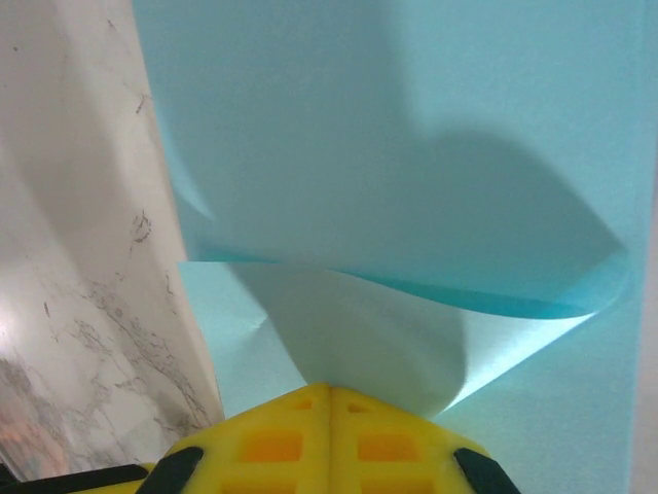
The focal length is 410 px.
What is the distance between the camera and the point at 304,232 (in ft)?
0.280

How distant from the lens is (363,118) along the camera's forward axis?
71 mm

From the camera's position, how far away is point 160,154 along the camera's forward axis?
109 millimetres

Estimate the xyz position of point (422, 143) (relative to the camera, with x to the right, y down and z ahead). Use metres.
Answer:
(0.015, -0.017, 0.066)

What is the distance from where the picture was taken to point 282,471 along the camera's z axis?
5.8cm

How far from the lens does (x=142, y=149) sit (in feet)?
0.373

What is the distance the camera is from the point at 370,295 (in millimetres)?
78

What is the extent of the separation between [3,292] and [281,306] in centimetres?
23.4

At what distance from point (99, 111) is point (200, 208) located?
5.2 centimetres

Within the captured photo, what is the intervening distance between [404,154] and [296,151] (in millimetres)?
24

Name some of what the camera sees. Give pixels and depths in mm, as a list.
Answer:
- paper [411,340]: 74 mm

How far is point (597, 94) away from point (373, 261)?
4.3cm

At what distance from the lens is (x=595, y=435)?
2.40 inches

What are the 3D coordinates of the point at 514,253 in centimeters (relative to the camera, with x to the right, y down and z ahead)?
(2.8, 0.1, 6.1)

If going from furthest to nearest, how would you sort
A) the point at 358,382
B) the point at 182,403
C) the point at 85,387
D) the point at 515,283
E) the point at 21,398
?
the point at 21,398 → the point at 85,387 → the point at 182,403 → the point at 358,382 → the point at 515,283

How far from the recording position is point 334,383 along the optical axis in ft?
0.296

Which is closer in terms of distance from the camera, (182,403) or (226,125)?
(226,125)

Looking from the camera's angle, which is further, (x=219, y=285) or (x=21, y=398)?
(x=21, y=398)
